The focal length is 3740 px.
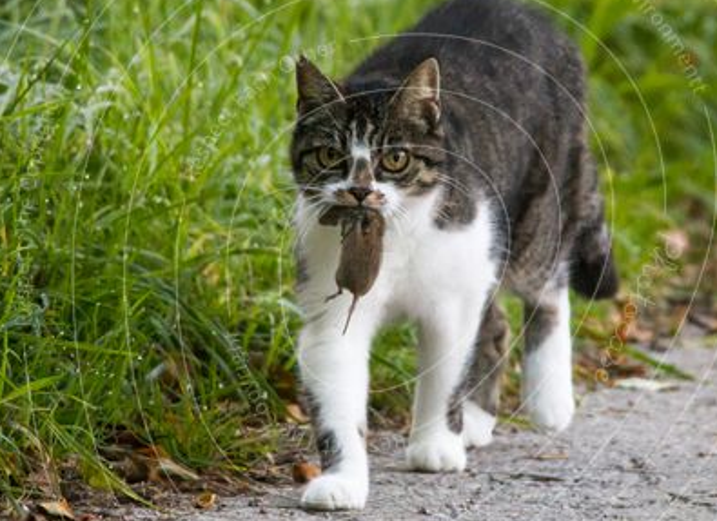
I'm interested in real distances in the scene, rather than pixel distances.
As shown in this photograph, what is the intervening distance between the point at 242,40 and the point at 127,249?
241 centimetres

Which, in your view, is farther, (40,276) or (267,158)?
(267,158)

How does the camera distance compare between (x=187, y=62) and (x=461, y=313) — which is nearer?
(x=461, y=313)

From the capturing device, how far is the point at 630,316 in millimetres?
12022

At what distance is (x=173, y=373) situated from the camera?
29.1ft

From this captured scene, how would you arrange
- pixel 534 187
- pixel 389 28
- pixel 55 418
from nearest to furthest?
pixel 55 418 < pixel 534 187 < pixel 389 28

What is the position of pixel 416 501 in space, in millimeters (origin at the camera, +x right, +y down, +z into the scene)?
(129, 537, 8305)

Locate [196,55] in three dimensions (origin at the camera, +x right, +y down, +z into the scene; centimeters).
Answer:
(-47, -59, 1080)

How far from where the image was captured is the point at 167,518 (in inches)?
311

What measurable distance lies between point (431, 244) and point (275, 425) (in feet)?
2.85

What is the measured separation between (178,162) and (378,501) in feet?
5.57

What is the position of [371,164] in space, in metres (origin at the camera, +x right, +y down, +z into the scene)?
(0.03, -0.21, 8.30)

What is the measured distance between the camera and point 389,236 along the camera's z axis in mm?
8517

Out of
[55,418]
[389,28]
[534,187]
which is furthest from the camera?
[389,28]

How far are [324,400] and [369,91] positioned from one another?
28.1 inches

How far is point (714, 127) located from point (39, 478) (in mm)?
7215

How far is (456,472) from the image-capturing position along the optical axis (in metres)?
8.87

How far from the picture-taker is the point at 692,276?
42.5 feet

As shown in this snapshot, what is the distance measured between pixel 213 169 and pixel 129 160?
16.1 inches

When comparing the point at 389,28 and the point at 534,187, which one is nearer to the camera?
the point at 534,187

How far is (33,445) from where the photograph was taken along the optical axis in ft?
26.3

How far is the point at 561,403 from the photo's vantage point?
31.6 ft

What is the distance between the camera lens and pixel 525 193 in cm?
985
